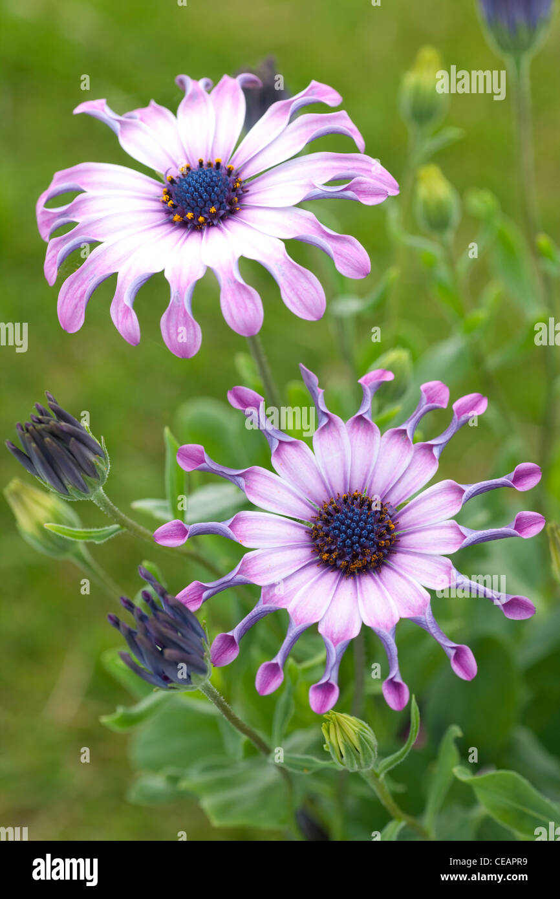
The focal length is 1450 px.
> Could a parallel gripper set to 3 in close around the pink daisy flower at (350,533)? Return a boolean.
True
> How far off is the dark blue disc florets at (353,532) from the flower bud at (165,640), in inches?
1.3
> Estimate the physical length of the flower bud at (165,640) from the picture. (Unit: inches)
0.8
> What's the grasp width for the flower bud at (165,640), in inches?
0.5
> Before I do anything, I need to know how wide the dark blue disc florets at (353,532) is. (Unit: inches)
0.5
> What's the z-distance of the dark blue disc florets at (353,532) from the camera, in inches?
8.6
